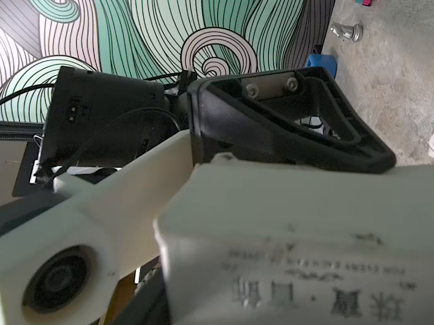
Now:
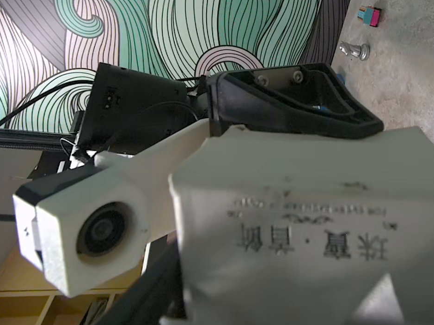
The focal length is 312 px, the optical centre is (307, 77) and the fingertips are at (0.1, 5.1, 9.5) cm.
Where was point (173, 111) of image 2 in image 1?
[150, 118]
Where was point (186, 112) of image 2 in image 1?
[164, 118]
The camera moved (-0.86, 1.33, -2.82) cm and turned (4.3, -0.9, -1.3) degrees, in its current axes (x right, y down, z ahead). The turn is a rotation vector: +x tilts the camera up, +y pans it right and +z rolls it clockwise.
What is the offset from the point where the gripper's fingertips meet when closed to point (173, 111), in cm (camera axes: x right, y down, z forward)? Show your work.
In image 1: (150, 118)
Lens distortion: small
Without the rotation = (150, 118) rotated by (-4.3, 0.9, 1.3) degrees = (153, 138)
Disparity in y = 138 - 111 = 27 px
Pixels from centre = 138 - 77 = 61 px
Depth = (focal length * move down - pixels from centre * move ahead) / disparity = (312 * 1.33 - 61 * (-2.82)) / 27 = (414.96 - (-172.02)) / 27 = 586.98 / 27 = 21.7 cm
Right of the camera ≈ -9.3 cm
Down from the camera ≈ 2.2 cm
From the fingertips = (right, down, depth) - fingertips = (-9.3, 2.2, 21.7) - (0.1, 5.1, 9.5) = (-9.4, -2.9, 12.2) cm
Is that point where the fingertips would close? no
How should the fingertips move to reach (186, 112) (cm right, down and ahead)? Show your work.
In image 1: (164, 118)
Lens distortion: small
Without the rotation = (164, 118) rotated by (-4.3, 0.9, 1.3) degrees = (167, 138)
Disparity in y = 138 - 112 = 26 px
Pixels from centre = 138 - 77 = 61 px
Depth = (focal length * move down - pixels from centre * move ahead) / disparity = (312 * 1.33 - 61 * (-2.82)) / 26 = (414.96 - (-172.02)) / 26 = 586.98 / 26 = 22.6 cm
Right of the camera = (x - centre x) * depth / focal length = (186 - 307) * 22.6 / 312 = -8.8 cm
Down from the camera = (y - centre y) * depth / focal length = (112 - 77) * 22.6 / 312 = 2.5 cm
From the fingertips = (right, down, depth) - fingertips = (-8.8, 2.5, 22.6) - (0.1, 5.1, 9.5) = (-8.9, -2.6, 13.1) cm
Is that point where the fingertips would close? no
